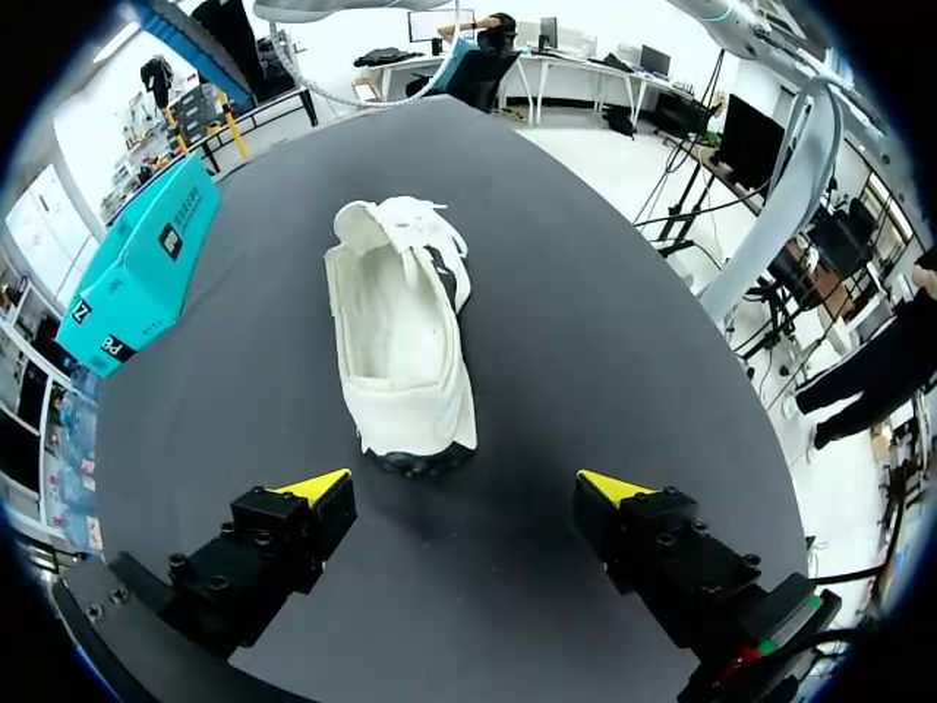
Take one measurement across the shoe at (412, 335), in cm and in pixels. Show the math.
Physical size ~ 7.6 cm
Endpoints: (336, 344), (460, 331)
Size in pixels = sqrt((460 - 336)**2 + (344 - 331)**2) = 125 px
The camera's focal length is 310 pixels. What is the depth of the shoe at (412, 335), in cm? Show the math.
Distance = focal length * physical size / size in pixels = 310 * 7.6 / 125 = 18.8 cm
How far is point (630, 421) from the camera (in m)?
0.244
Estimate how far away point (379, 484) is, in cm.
22.5
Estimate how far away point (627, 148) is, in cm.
213.8
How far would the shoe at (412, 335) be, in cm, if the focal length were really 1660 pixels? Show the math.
Distance = focal length * physical size / size in pixels = 1660 * 7.6 / 125 = 100.9 cm
